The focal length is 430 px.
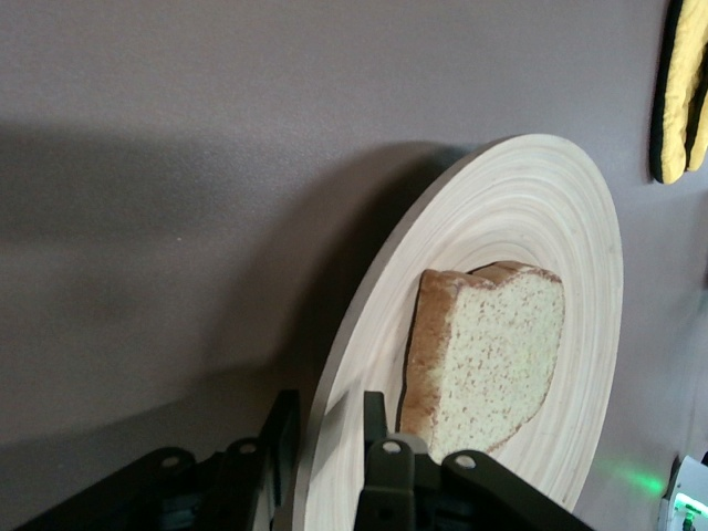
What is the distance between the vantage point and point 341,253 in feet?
0.635

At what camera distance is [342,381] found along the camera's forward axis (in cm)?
15.2

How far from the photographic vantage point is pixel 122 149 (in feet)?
0.419

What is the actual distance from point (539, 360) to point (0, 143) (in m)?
0.280

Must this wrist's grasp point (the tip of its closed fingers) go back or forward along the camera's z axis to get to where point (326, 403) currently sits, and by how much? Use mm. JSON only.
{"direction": "back", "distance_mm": 19}

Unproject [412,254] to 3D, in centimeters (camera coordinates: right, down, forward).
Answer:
(2.2, -0.6, 17.3)

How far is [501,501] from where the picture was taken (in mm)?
95

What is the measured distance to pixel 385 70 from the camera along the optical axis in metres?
0.194

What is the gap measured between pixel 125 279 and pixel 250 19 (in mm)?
98

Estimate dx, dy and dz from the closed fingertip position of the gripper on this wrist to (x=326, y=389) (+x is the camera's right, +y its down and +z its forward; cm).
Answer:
(0.0, -2.1, -1.8)

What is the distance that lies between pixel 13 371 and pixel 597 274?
0.339 metres

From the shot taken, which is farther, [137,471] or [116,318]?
[116,318]

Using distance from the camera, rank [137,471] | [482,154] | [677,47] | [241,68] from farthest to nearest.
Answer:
[677,47]
[482,154]
[241,68]
[137,471]

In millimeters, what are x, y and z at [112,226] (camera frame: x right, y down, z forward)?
(-74, -13, 129)

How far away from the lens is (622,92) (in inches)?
15.76

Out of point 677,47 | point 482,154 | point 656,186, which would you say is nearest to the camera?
point 482,154

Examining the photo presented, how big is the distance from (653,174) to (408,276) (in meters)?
0.476

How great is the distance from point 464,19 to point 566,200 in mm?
121

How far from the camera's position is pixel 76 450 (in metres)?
0.131

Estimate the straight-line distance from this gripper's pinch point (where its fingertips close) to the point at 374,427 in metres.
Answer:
0.036

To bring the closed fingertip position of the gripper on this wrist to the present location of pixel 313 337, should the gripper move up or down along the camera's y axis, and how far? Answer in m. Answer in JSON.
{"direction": "up", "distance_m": 0.032}

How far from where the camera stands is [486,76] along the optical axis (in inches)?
9.76

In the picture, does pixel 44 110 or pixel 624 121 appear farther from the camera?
pixel 624 121

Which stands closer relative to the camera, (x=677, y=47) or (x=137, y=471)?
(x=137, y=471)

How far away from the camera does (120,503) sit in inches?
3.69

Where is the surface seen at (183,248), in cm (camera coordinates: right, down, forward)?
(-5.9, -0.7, 14.4)

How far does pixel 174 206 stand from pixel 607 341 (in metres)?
0.342
